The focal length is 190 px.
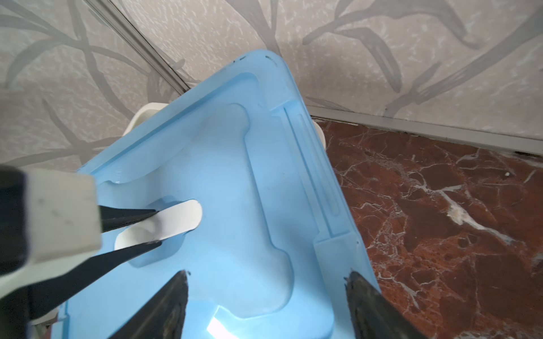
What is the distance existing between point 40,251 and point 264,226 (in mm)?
104

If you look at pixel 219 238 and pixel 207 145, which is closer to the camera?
pixel 219 238

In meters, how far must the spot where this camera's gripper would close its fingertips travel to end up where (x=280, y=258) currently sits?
0.03

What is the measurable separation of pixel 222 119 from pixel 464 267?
1.102 feet

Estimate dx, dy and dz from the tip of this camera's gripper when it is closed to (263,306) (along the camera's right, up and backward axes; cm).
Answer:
(0.0, -3.2, -3.0)

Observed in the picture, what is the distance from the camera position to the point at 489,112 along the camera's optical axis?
273mm

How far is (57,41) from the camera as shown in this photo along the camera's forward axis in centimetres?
40.3

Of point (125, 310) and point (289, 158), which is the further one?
point (125, 310)

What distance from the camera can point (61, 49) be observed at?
0.41 m

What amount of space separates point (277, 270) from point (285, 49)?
342mm

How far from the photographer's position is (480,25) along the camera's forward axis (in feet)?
0.67

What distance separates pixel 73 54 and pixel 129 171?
425mm

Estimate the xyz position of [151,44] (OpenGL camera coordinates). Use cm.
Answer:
(-30.3, 31.7, -51.2)

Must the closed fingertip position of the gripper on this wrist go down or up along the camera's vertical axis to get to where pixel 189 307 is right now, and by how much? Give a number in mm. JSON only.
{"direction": "down", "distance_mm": 48}

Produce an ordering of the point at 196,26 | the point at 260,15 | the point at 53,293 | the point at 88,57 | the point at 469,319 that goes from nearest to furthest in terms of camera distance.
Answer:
the point at 53,293 → the point at 469,319 → the point at 260,15 → the point at 196,26 → the point at 88,57

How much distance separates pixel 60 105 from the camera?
0.43 m

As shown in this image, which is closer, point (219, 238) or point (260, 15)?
point (219, 238)

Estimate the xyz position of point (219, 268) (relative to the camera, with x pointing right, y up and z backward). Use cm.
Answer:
(-3.4, -6.8, -14.2)

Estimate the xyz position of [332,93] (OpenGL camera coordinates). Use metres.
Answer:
(0.135, 0.143, -0.378)

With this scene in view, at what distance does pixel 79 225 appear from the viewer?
68 millimetres

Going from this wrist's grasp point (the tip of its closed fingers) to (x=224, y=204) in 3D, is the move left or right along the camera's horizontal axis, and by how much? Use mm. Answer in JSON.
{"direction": "left", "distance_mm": 30}

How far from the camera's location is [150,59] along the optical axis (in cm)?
53.3

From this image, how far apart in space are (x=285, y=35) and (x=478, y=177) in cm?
34.5

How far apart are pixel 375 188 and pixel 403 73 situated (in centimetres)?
16.6

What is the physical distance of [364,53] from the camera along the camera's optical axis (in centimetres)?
28.4

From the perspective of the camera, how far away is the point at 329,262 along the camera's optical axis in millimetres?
112

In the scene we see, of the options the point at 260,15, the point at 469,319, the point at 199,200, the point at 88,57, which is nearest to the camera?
the point at 199,200
